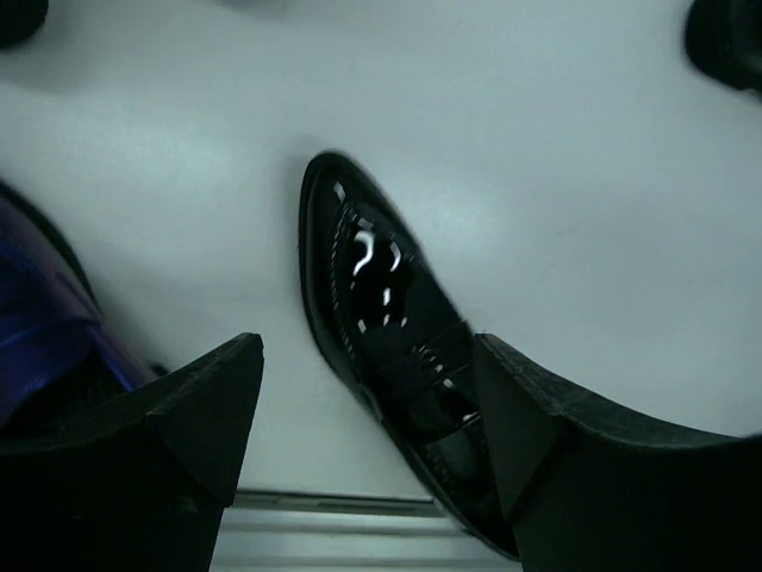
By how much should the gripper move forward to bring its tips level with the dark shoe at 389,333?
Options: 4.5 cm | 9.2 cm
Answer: 9.2 cm
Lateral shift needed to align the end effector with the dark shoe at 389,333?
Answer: right 1.0 cm
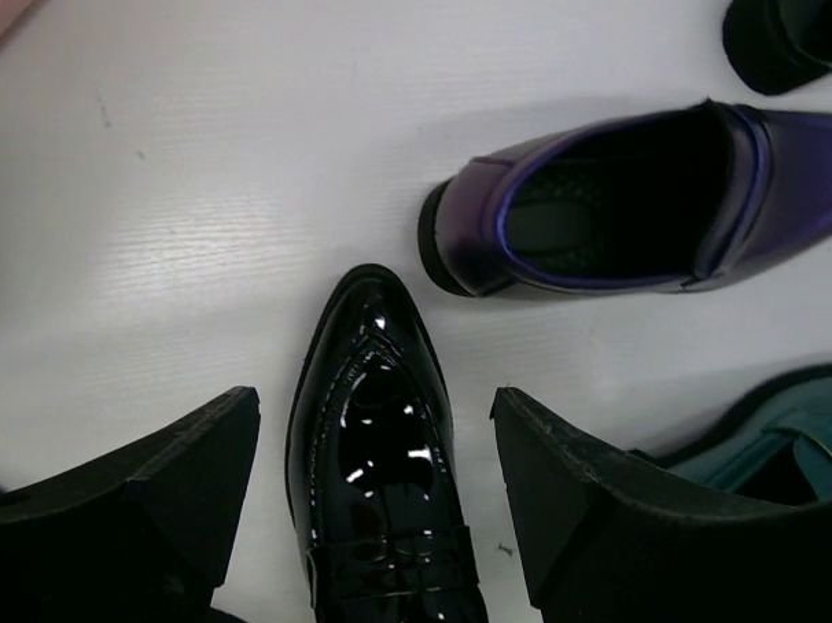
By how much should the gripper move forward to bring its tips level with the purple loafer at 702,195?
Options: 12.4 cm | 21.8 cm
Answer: 12.4 cm
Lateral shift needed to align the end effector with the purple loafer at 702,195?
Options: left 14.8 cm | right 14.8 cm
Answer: right 14.8 cm
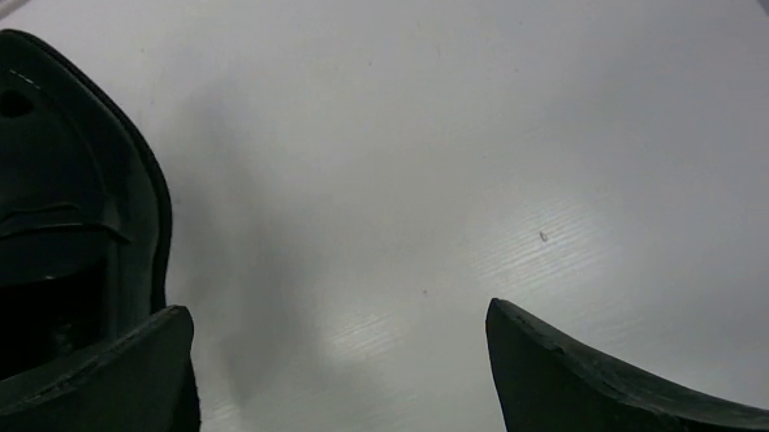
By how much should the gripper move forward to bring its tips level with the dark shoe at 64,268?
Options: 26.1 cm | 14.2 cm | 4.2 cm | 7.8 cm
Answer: 7.8 cm
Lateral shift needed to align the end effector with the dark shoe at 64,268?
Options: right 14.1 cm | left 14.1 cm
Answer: left 14.1 cm
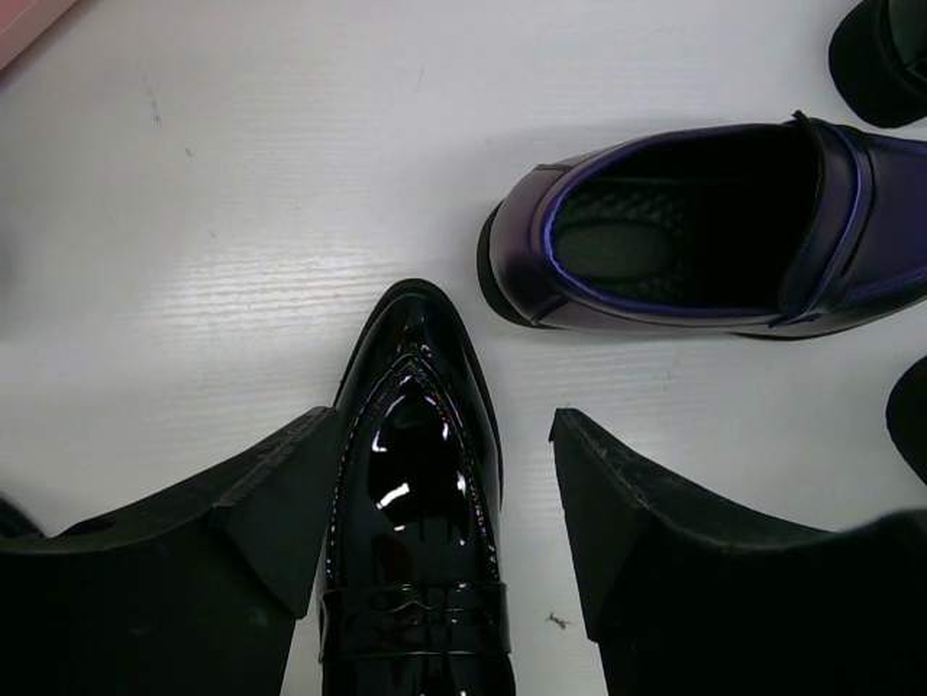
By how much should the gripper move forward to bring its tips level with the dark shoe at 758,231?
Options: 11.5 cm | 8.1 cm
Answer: 11.5 cm
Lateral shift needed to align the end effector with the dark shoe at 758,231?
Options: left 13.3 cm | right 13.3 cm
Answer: right 13.3 cm
